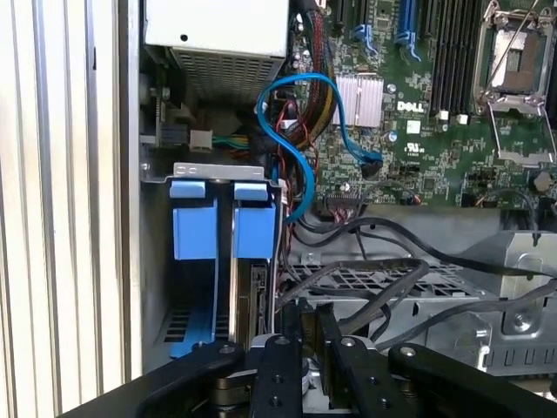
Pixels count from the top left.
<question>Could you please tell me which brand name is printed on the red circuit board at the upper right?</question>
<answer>The circuit board is actually green, and the brand name printed on it is DELL.</answer>
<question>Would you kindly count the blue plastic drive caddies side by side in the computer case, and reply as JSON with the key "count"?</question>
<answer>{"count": 2}</answer>
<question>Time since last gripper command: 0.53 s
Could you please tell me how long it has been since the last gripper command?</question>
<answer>0.53 s</answer>
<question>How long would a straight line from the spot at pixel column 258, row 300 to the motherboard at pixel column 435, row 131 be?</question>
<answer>24.9cm.</answer>
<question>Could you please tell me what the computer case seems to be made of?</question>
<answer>The computer case seems to be made of metal.</answer>
